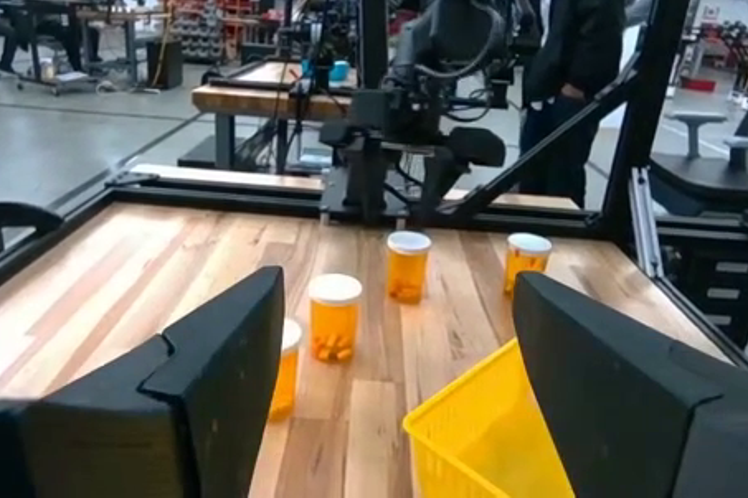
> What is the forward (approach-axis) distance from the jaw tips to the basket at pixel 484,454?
Around 19.4 centimeters.
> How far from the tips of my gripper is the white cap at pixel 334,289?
Around 34.6 centimeters.
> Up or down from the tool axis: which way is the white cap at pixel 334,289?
Down.
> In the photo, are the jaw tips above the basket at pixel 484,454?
Yes.
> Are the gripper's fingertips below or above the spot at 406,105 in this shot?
Below.
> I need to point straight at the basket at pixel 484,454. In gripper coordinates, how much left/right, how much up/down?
7.7 centimeters to the right and 23.5 centimeters down.
